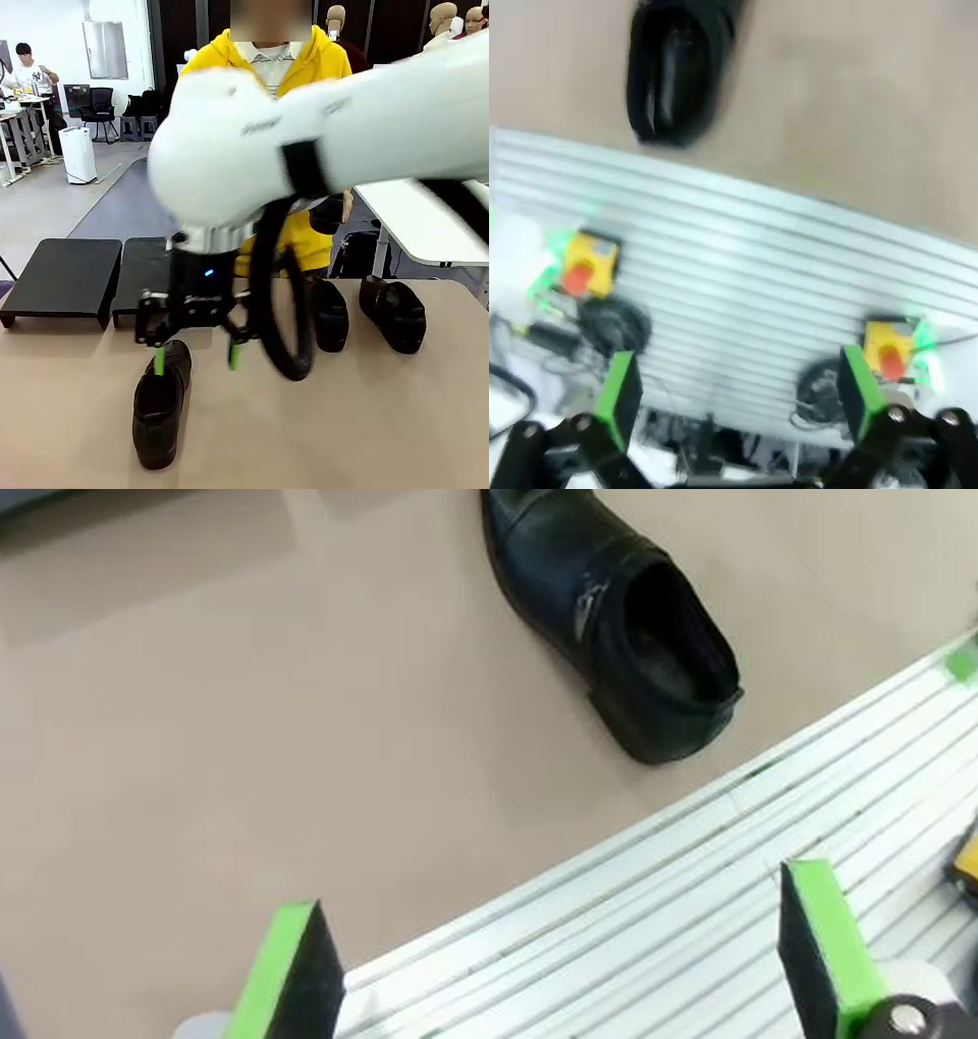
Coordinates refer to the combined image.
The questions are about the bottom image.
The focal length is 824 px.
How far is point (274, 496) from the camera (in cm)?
56.6
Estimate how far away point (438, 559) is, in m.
0.589
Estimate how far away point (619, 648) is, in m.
0.527
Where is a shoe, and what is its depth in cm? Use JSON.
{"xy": [609, 596], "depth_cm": 52.4}
